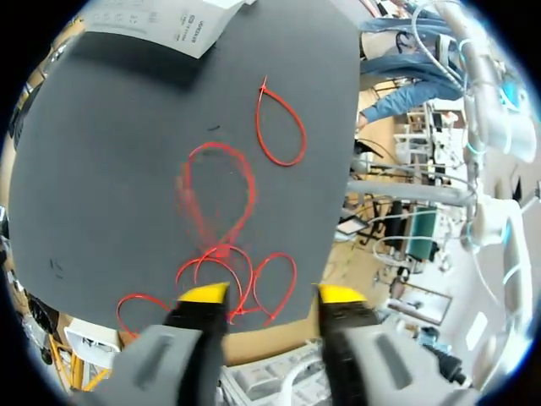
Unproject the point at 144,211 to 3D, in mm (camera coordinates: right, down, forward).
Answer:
(-159, 3, 178)

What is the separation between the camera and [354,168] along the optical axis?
125.6cm

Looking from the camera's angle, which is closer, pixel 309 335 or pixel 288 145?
pixel 288 145

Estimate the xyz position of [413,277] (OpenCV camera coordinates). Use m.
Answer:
(3.826, 1.889, 3.553)

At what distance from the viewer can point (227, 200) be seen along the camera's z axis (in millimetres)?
244

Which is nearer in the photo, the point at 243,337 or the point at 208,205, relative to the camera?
the point at 208,205

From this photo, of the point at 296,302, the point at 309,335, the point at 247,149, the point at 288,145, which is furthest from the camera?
the point at 309,335

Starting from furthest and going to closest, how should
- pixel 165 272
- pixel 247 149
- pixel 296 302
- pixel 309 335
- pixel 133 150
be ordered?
1. pixel 309 335
2. pixel 296 302
3. pixel 247 149
4. pixel 165 272
5. pixel 133 150

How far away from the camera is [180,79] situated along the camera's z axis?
0.170 metres

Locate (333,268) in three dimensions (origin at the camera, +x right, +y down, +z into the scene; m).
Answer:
(0.647, 0.653, 1.824)

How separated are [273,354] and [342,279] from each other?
1.244 metres

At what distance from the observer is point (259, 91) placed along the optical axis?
0.244 m

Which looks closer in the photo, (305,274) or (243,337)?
(305,274)

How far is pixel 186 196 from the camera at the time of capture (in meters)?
0.208

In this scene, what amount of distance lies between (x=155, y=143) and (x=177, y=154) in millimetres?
33

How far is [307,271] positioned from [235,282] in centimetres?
16.7

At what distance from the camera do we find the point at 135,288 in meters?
0.172

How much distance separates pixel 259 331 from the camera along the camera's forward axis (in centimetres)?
136.8

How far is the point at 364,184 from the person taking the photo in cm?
110.7

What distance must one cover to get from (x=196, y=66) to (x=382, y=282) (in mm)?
4064

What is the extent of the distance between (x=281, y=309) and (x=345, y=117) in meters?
0.470

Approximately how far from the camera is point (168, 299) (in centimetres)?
20.2

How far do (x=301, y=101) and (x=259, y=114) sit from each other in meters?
0.103
